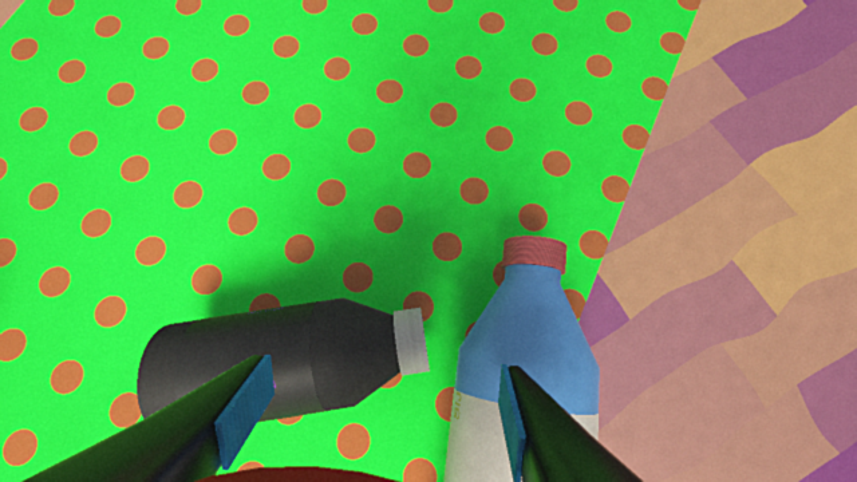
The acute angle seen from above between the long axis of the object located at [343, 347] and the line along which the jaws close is 11 deg.
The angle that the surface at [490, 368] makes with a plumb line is 50 deg.
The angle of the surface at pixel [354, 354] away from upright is 62 deg.
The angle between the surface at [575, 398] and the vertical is 66 deg.
